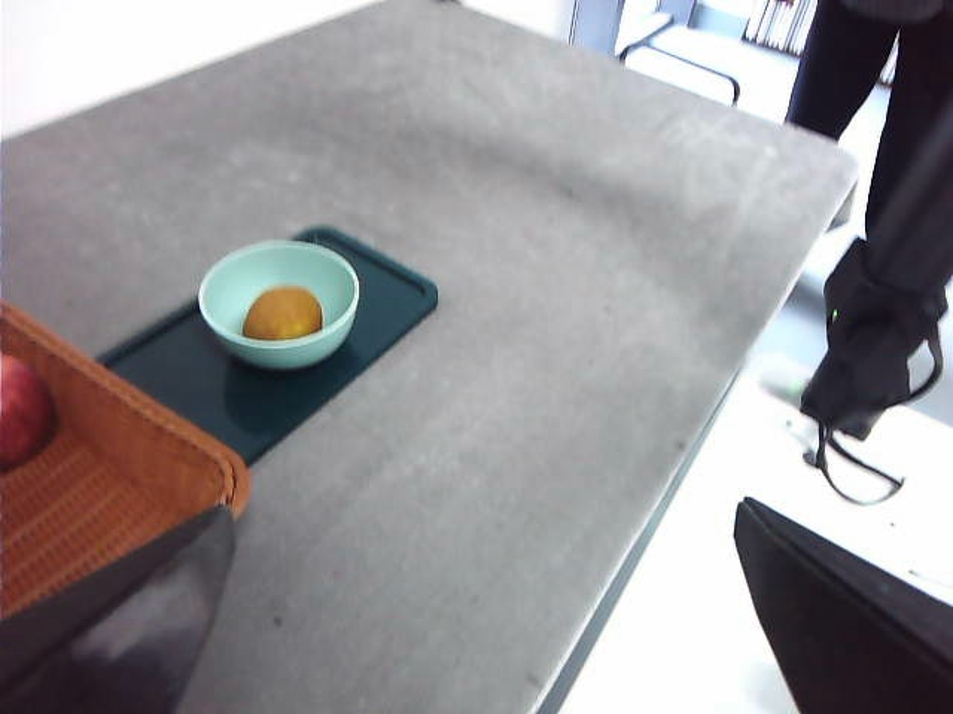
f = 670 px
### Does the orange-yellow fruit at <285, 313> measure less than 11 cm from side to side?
Yes.

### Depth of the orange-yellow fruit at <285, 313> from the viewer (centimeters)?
I'd estimate 53.1 cm.

